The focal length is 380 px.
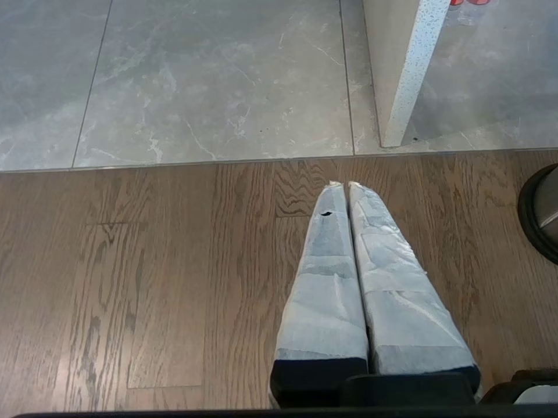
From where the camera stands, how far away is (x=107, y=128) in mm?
909

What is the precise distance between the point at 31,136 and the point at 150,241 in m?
0.41

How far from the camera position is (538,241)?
0.67 m

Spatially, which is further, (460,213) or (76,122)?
(76,122)

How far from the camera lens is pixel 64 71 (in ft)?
3.27

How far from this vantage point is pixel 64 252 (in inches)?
31.14

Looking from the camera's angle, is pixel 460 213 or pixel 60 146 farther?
pixel 60 146

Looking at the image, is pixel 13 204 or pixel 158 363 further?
pixel 13 204

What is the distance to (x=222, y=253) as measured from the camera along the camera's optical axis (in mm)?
758

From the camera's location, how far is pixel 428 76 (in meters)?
0.88

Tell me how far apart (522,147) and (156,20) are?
974 millimetres

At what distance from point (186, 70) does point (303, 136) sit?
0.36m

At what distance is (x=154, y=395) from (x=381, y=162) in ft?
2.06

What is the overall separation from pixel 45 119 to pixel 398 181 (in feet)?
2.73

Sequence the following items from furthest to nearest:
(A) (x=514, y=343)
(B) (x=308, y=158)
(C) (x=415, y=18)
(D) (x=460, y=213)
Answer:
1. (B) (x=308, y=158)
2. (D) (x=460, y=213)
3. (A) (x=514, y=343)
4. (C) (x=415, y=18)

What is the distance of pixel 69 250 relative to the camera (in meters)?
0.79

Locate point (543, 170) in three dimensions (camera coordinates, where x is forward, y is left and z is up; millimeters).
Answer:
(719, -540, 79)

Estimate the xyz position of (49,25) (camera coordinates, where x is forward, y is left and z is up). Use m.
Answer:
(1.071, 0.612, 0.495)

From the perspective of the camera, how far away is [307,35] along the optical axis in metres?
0.98

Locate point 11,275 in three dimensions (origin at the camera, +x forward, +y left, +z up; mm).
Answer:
(785, 525, -132)

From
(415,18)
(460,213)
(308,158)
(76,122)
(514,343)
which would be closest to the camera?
(415,18)

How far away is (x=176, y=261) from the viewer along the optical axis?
75.9 centimetres

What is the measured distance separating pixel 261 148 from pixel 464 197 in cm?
44.8
